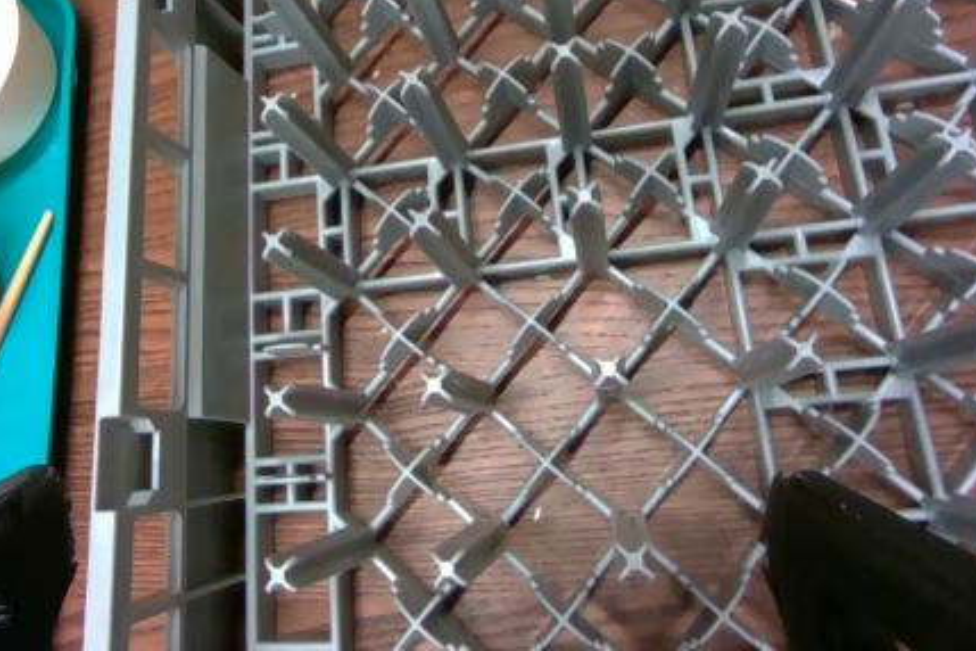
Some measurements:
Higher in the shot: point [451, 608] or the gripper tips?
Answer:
the gripper tips
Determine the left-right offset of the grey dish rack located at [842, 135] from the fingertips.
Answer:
right: 0.166 m
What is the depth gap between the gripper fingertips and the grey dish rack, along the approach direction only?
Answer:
0.211 m
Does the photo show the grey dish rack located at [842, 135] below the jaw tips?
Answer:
no
